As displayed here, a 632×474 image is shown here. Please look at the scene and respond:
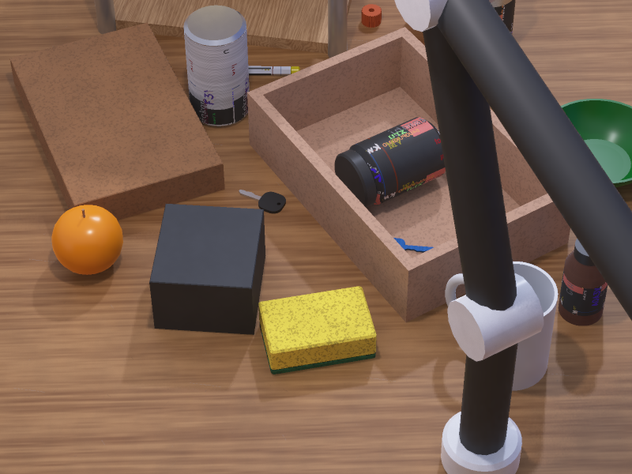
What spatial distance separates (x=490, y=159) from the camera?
1.313 meters

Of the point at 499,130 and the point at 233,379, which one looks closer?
the point at 233,379

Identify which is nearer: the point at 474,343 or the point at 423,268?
the point at 474,343

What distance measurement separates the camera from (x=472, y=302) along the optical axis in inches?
54.17

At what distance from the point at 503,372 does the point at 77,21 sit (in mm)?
794

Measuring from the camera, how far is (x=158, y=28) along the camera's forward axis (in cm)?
195.3

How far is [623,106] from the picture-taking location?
182.0 cm

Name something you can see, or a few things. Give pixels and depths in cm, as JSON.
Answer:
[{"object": "key", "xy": [267, 201], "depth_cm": 176.8}, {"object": "jar", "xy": [392, 162], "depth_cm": 172.2}]

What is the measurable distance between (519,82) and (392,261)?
0.448 metres

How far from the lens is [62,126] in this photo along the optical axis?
70.74 inches

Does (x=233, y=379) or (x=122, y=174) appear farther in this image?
(x=122, y=174)

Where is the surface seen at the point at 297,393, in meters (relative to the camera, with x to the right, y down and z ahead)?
(-0.017, 0.147, 1.597)

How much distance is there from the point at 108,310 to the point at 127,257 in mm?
71

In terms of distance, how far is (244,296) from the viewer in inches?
63.24

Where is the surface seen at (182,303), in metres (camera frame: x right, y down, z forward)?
(-0.127, 0.064, 1.622)

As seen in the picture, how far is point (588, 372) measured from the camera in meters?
1.613

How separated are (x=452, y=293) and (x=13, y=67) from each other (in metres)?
0.585

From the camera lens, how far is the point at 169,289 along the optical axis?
1608mm
